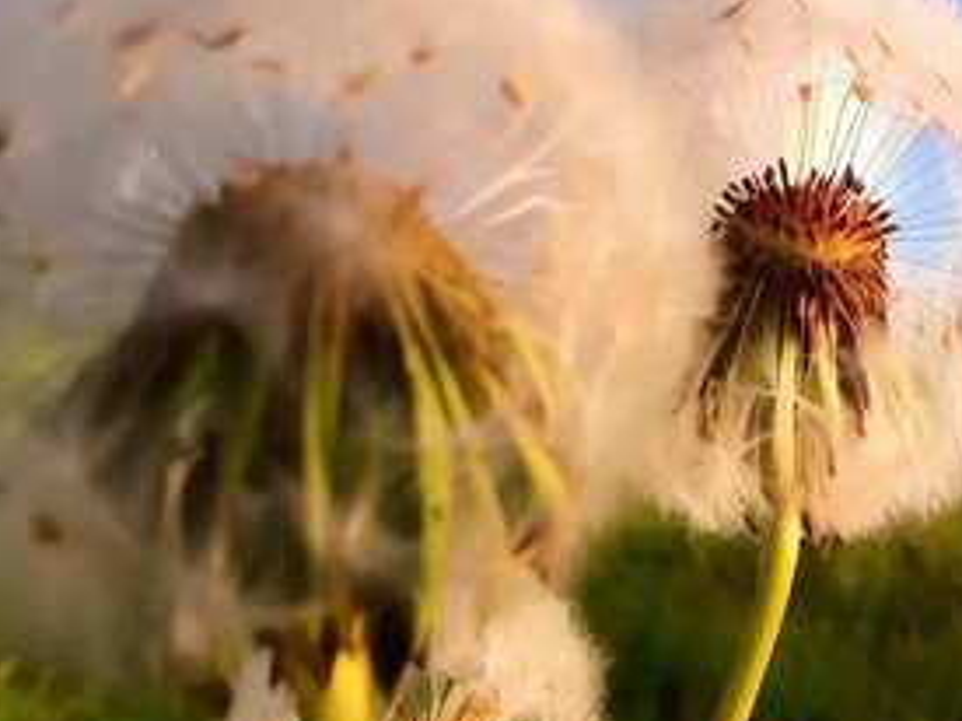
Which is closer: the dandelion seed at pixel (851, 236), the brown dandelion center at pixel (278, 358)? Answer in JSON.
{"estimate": "brown dandelion center"}

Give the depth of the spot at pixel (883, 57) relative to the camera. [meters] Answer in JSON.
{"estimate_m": 0.204}

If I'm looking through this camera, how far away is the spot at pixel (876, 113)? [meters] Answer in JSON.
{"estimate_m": 0.209}

